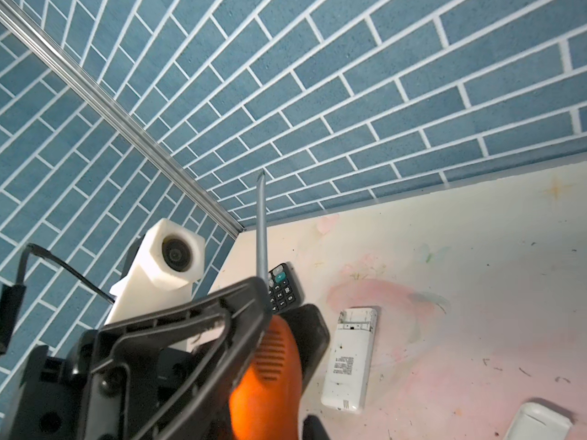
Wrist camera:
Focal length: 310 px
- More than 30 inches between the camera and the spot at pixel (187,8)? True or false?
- False
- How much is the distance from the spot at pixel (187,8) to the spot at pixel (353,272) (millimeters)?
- Around 450 millimeters
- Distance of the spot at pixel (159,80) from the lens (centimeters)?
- Around 59.9 centimeters
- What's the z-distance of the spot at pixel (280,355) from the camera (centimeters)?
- Around 8.3 centimeters
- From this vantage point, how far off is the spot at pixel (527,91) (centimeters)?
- Around 40.7 centimeters
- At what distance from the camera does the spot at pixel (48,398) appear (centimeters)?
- Around 8.9 centimeters
